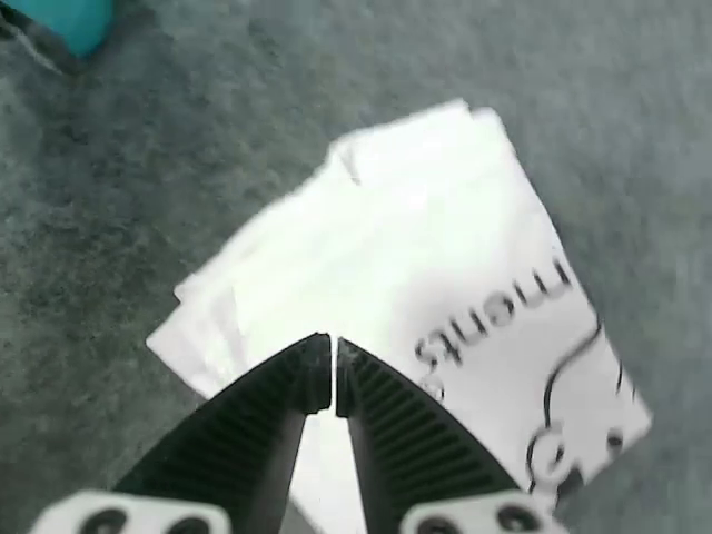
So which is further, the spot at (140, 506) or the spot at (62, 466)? The spot at (62, 466)
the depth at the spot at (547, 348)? Approximately 22.1cm
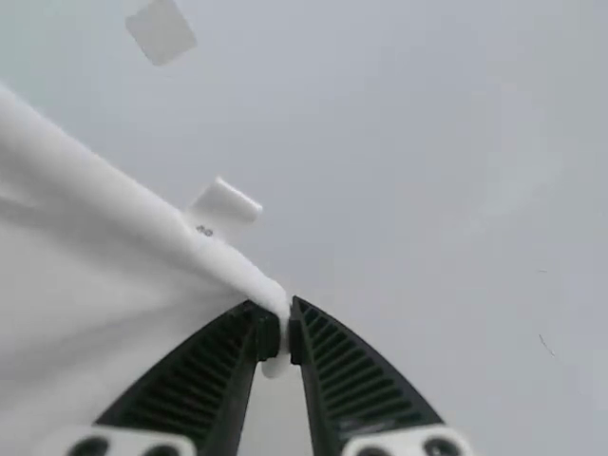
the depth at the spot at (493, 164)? Approximately 32.3cm
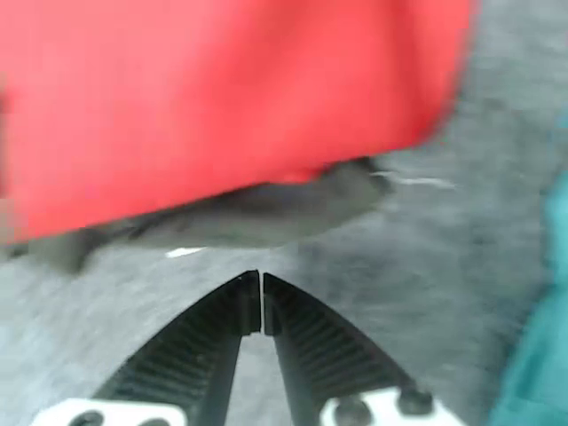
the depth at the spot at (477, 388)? Approximately 14.9cm
